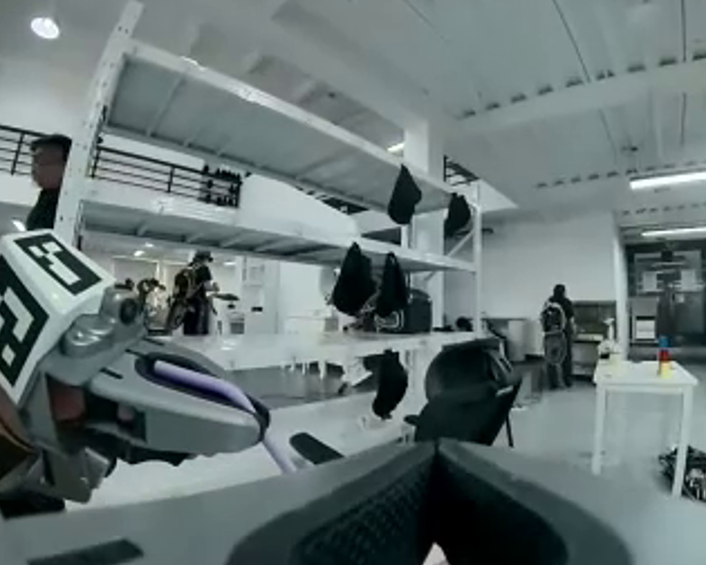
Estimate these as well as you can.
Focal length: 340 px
Q1. please estimate depth for the surface at <409, 7>
No need to be exact.
A1. 1.6 m

Q2. How big is the depth gap between the surface at <657, 184> and the surface at <346, 61>? No need to be exact.
A2. 0.4 m

Q3. What's the distance to the surface at <433, 211> from the camera position? No need to be exact.
A3. 2.2 m

Q4. Depth reading at the surface at <377, 323>? No need to be exact.
A4. 1.9 m

